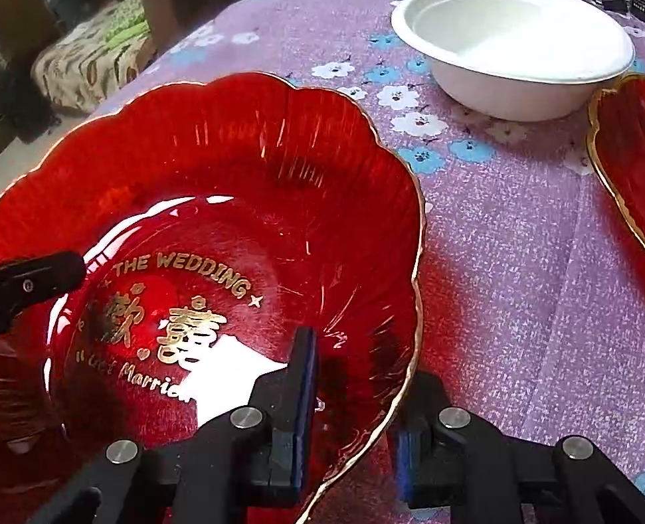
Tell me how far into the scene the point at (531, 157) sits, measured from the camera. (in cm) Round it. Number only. 17
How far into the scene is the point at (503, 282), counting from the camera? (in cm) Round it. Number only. 14
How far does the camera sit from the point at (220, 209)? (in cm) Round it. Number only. 18
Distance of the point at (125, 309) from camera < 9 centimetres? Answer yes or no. no
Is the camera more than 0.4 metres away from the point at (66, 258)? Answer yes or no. no
